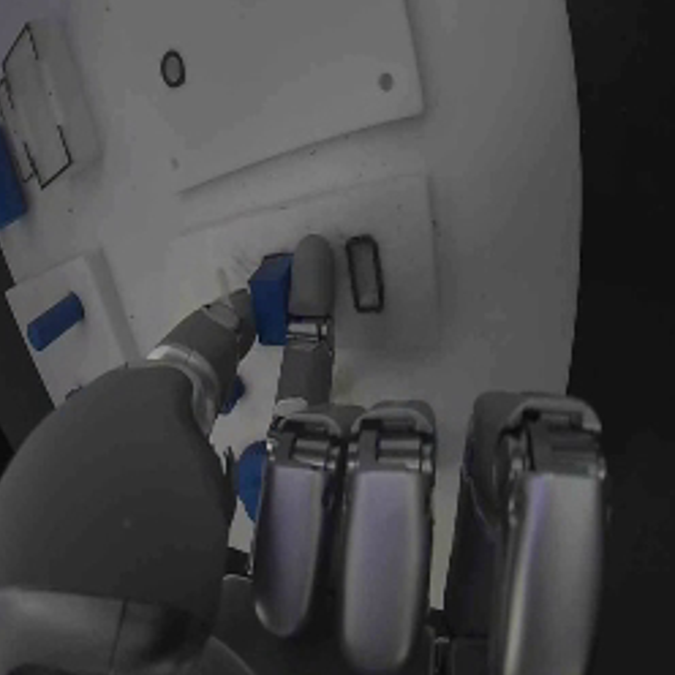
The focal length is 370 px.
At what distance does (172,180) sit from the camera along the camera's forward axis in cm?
13.8

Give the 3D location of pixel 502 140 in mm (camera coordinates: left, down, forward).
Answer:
(-52, -48, 106)

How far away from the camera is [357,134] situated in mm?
119

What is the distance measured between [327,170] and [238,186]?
38mm

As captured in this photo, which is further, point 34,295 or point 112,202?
point 34,295

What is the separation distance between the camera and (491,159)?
0.11 metres

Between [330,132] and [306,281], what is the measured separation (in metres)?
0.04

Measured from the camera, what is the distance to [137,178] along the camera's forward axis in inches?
5.94

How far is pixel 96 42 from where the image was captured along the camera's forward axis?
0.414 feet

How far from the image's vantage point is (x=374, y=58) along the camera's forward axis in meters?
0.10

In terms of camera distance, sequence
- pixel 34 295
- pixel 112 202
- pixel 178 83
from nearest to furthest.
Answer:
pixel 178 83
pixel 112 202
pixel 34 295

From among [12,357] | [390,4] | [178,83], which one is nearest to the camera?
[390,4]

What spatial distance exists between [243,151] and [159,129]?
0.04 m

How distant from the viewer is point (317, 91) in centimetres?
11.0

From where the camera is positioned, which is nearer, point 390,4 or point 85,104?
point 390,4

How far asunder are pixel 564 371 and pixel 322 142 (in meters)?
0.11

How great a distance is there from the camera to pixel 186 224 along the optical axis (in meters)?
0.15

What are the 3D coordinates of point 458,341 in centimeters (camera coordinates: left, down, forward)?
(-4.5, 0.1, 13.7)

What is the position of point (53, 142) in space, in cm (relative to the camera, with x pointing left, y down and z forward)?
(13.6, -8.3, 14.1)

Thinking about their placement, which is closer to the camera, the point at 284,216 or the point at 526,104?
the point at 526,104

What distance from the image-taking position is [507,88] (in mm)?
100

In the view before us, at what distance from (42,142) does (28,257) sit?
0.10 metres
